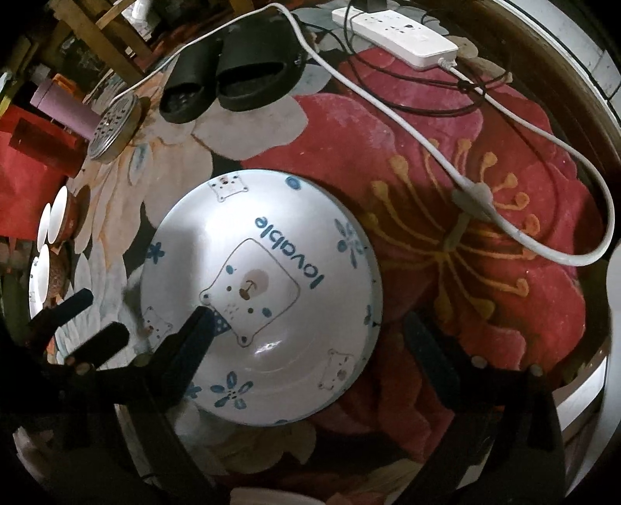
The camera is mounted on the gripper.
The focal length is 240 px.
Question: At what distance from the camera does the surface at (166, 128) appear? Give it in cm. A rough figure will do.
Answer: 26 centimetres

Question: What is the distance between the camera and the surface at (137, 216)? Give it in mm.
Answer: 242 millimetres

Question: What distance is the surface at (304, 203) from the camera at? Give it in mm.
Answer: 154 millimetres

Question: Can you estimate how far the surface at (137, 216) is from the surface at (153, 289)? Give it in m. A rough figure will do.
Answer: 0.13 metres

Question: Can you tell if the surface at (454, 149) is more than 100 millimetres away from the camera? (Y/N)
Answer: Y

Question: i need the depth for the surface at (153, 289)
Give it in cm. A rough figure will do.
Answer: 17 centimetres

